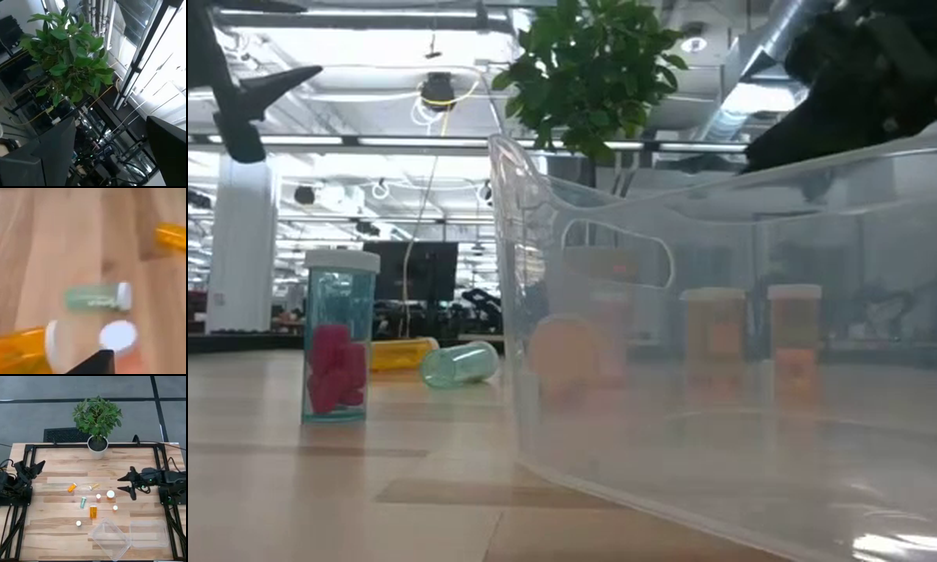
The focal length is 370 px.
What is the distance between point (169, 258) and point (6, 267), measured point to point? Measure in cm. About 19.6 cm, straight-line.
Camera-to-point (75, 334) range? Measure in cm. 35.2 cm.
Is the medicine bottles @ (15, 353) out past 20 cm from the camera? yep
Verify: point (41, 233) has smaller depth from the camera than point (169, 258). nope
